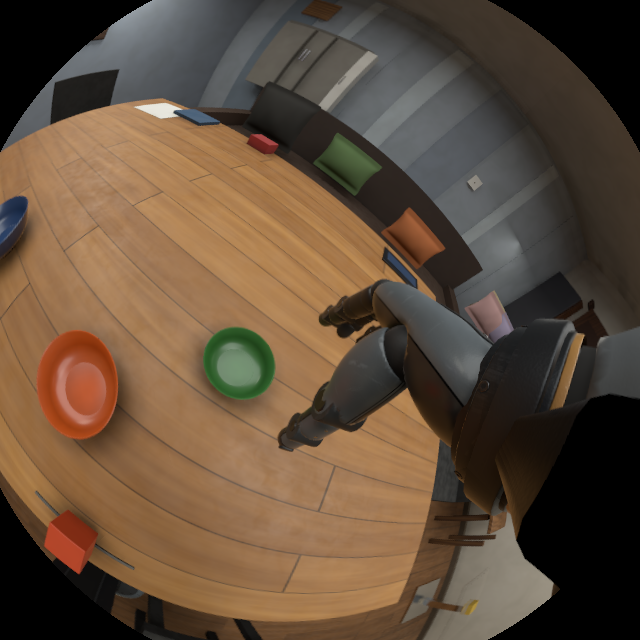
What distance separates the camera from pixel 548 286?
2.00 metres

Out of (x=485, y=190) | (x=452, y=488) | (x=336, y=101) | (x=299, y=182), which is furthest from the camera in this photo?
(x=485, y=190)

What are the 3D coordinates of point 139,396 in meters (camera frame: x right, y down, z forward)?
(-0.239, 0.101, 0.206)

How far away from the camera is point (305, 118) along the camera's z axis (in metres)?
1.29

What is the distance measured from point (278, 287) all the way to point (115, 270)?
32.0cm

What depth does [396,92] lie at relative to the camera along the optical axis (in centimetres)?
144.7

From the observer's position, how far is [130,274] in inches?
10.17

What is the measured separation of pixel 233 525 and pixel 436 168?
3230 millimetres

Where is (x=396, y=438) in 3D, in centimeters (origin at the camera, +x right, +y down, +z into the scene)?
(17.6, 27.3, 42.9)

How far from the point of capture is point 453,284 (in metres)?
2.48

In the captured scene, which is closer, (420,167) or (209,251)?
(209,251)

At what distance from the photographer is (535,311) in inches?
82.75

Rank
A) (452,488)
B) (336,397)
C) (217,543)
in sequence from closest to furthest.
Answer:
(336,397) → (217,543) → (452,488)

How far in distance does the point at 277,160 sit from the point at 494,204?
290.7 centimetres

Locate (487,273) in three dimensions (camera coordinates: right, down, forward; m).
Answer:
(2.597, -0.721, 2.628)

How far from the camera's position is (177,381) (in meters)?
0.25

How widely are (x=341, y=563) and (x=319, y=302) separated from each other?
0.55 m

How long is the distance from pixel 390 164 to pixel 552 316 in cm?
295.9

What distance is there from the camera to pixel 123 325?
22.7cm

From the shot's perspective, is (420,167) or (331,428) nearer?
(331,428)

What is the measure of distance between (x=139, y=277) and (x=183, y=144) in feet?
1.93

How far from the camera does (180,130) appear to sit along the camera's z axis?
0.49 meters

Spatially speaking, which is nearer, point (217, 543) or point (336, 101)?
point (217, 543)
